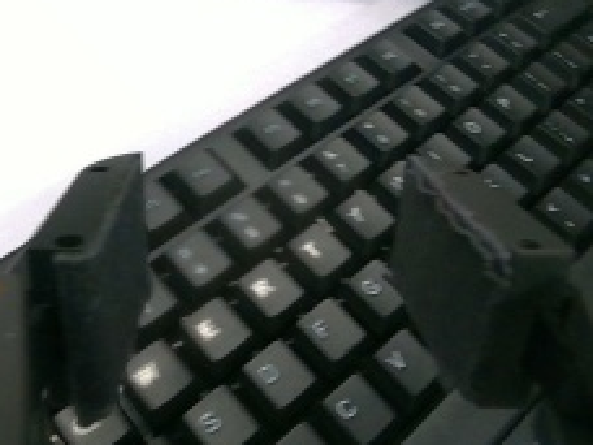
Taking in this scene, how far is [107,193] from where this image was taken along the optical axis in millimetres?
93

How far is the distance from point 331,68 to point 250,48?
46 mm

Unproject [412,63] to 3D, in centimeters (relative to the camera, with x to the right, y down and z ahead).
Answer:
(4.0, -5.6, 20.9)

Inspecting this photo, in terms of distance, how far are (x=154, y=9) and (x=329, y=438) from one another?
190 millimetres

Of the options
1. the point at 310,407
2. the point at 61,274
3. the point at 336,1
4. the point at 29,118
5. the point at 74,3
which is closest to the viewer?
the point at 61,274

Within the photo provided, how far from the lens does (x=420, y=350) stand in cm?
15.0

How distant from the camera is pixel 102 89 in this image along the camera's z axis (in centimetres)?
20.9

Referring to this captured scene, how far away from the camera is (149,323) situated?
14.0 centimetres

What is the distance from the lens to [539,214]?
183mm

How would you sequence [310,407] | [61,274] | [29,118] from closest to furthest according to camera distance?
[61,274]
[310,407]
[29,118]

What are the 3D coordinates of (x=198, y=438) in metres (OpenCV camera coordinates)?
(-0.023, 0.050, 0.128)

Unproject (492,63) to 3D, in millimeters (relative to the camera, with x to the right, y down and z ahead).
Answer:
(69, -56, 214)

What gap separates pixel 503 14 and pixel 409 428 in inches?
6.71

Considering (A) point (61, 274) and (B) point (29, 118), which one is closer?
(A) point (61, 274)

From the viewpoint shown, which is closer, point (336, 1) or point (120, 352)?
point (120, 352)

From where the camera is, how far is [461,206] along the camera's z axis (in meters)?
0.093

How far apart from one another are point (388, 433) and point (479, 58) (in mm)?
141

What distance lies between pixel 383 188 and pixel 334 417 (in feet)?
0.236

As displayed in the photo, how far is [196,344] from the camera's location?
14.0 centimetres

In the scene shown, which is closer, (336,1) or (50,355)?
(50,355)

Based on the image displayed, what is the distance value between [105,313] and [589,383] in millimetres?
64

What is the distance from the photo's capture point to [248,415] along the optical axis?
0.133m

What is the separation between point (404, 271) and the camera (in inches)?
4.39
